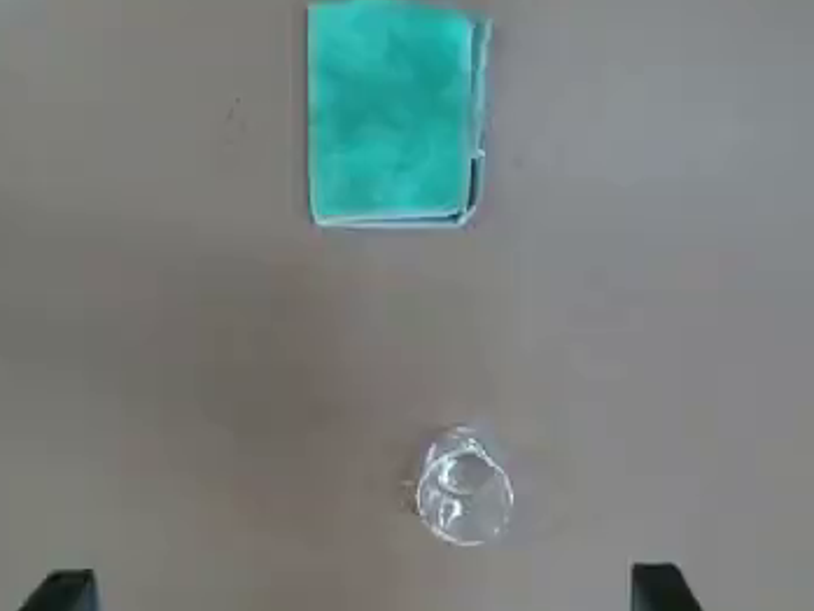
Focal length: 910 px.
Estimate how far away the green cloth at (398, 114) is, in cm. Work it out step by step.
True span ≈ 14.6 cm
Endpoints: (398, 1), (398, 225)
Apparent span = 225 - 1 = 224 px
Depth = focal length * true span / apparent span = 910 * 14.6 / 224 = 59.3 cm
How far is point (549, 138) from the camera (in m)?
0.609
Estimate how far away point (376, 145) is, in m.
0.598
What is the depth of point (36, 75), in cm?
61.5
